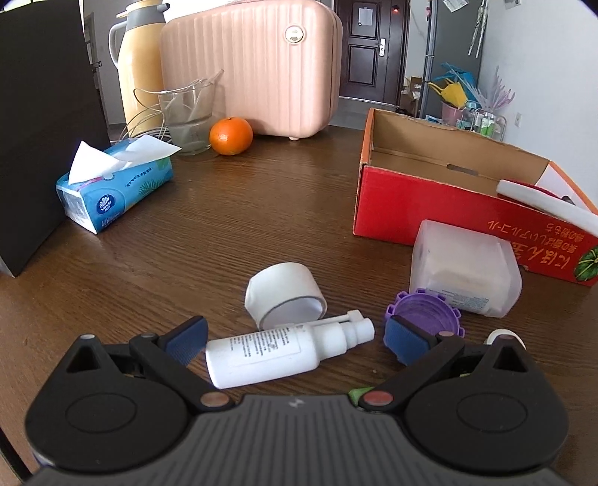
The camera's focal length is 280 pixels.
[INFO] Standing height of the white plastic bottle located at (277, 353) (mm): 28
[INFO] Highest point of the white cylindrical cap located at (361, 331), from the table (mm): 22
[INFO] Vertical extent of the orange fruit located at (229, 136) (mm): 51
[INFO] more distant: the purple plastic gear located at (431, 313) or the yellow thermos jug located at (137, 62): yellow thermos jug
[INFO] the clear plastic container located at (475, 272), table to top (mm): 41
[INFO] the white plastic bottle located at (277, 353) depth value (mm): 138
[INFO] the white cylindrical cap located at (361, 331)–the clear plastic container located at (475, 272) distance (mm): 93
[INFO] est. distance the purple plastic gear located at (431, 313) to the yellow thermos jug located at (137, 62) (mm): 608
